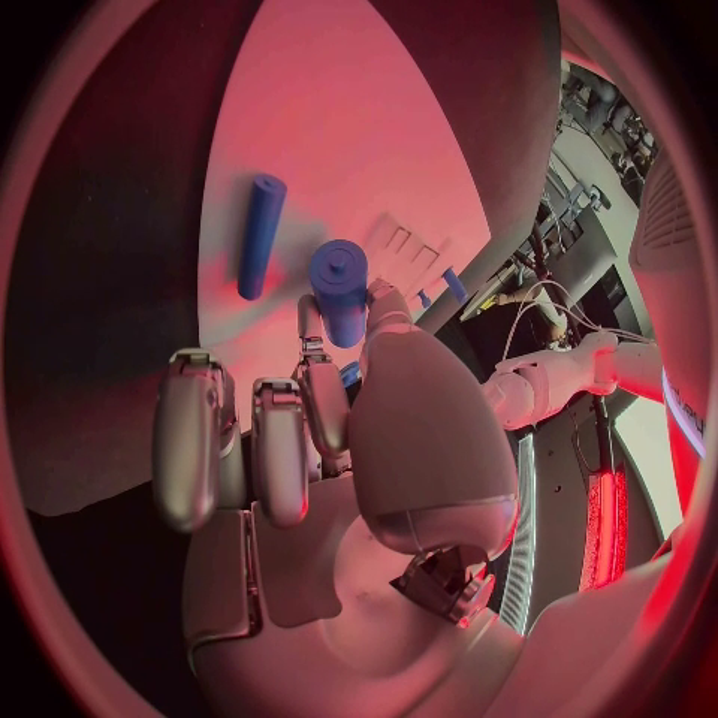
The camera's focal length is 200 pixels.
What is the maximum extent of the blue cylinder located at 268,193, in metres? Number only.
0.047

